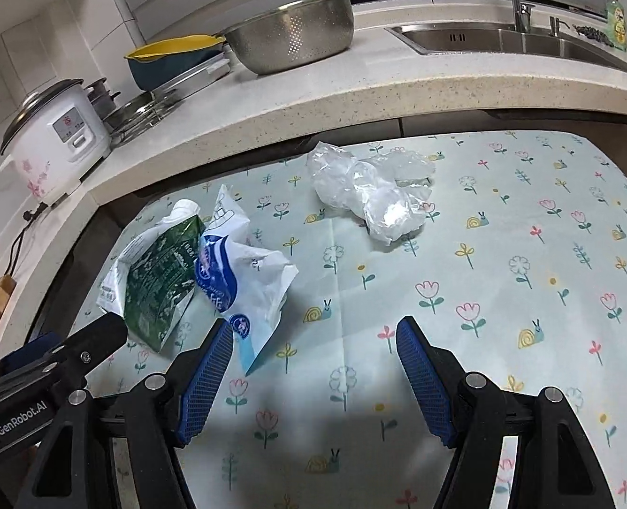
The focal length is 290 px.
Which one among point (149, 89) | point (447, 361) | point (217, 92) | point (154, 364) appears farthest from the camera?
point (149, 89)

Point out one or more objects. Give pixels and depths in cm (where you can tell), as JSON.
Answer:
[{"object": "yellow-and-blue basin", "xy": [172, 57], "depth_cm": 50.2}, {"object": "sink", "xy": [500, 38], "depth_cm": 48.5}, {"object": "crumpled clear plastic bag", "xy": [373, 188]}, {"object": "blue-and-white plastic wrapper", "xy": [242, 282], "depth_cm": 16.5}, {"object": "crushed green-and-white milk carton", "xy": [157, 282], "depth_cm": 20.1}]

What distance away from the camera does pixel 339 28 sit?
38.1 centimetres

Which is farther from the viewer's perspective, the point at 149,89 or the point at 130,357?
the point at 149,89

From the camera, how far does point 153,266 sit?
19.6 centimetres

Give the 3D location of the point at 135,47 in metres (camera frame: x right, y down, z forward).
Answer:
(-0.595, -0.688, 0.645)

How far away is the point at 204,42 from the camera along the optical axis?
24.89 inches

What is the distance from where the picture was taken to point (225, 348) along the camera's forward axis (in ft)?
0.364

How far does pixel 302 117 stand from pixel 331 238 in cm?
15.1

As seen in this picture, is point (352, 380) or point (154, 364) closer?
point (352, 380)

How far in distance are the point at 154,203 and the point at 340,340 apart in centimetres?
37.1

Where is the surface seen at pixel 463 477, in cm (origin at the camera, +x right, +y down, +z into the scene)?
(3.2, 4.8, 4.2)

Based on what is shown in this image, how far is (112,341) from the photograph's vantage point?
0.116 meters

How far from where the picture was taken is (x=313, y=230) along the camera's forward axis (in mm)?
243

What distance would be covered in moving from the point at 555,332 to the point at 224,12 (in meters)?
0.997

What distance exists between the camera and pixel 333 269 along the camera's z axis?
209 mm

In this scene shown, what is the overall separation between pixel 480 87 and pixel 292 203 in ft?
0.784

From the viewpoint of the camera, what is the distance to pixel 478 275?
16.6cm
